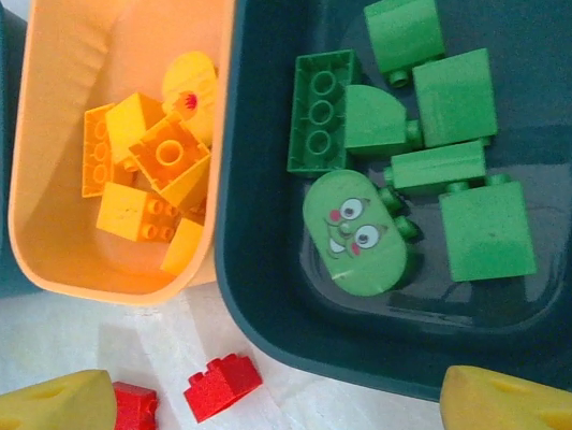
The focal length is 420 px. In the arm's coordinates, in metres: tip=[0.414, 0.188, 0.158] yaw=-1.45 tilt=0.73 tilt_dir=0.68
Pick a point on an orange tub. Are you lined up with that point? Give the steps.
Orange tub: at (49, 112)
Where the gripper would land if lowered straight down: (390, 333)
Gap right in the picture ≈ -0.212 m
Gap up in the picture ≈ 0.145 m
Picture right, in the arm's axes = (cos(yaw), sin(yaw)) = (cos(-1.45), sin(-1.45)) = (0.121, -0.993)
Picture up, in the arm's axes = (-sin(yaw), cos(yaw)) = (0.993, 0.121)
Move = gap right × picture right + gap up × picture up = -0.212 × (0.121, -0.993) + 0.145 × (0.993, 0.121) = (0.118, 0.228) m
Goal = tip + move = (0.414, 0.188) + (0.118, 0.228) = (0.532, 0.416) m
Distance to move = √(0.118² + 0.228²) = 0.257 m
Lined up (within 0.02 m)? 0.257 ≥ 0.02, so no
